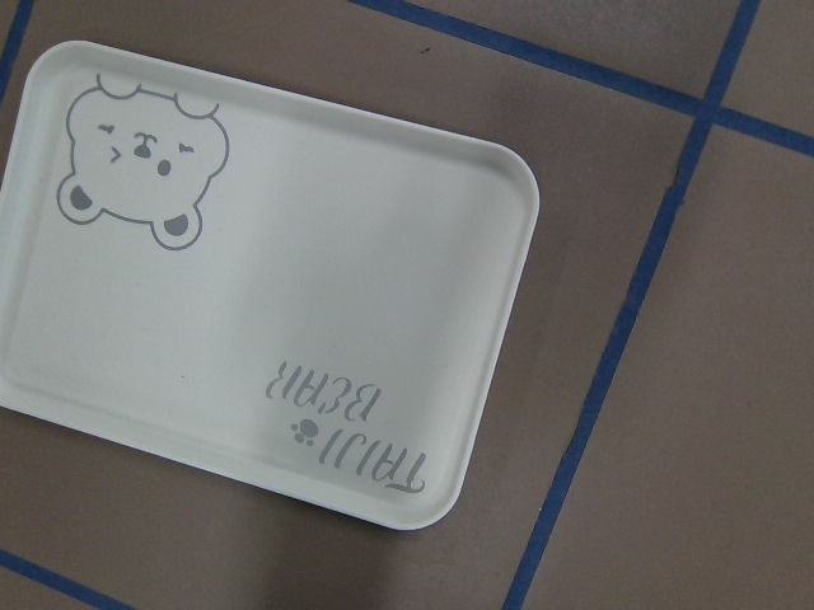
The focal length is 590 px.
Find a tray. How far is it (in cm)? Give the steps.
Location: (258, 280)
Endpoints: (197, 467), (295, 94)
Span in pixels = sqrt((295 - 197)**2 + (467 - 94)**2) = 386 px
Physical span ~ 22.4 cm
Distance from the camera = focal length * physical span / span in pixels = 590 * 22.4 / 386 = 34.2 cm
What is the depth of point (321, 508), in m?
0.345
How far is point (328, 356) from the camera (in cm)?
34.2
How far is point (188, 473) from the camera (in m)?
0.353
